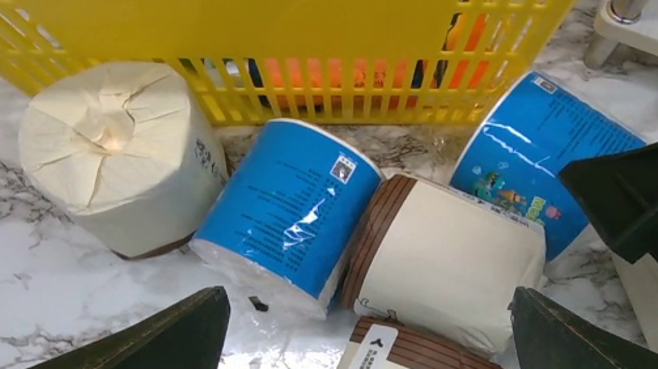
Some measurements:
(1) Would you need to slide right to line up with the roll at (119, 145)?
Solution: No
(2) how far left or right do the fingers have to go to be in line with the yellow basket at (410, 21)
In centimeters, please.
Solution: Right 1.9 centimeters
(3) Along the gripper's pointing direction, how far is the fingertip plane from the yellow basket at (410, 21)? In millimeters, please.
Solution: 226 millimeters
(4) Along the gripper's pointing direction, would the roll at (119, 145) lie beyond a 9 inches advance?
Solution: No
